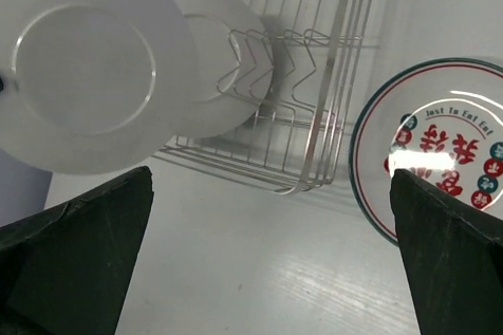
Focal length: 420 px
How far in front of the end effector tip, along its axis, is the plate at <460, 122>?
7.6 inches.
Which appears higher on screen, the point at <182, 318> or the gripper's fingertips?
The gripper's fingertips.
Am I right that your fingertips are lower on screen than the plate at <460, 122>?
Yes.
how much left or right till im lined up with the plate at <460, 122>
Right: 7.2 inches.
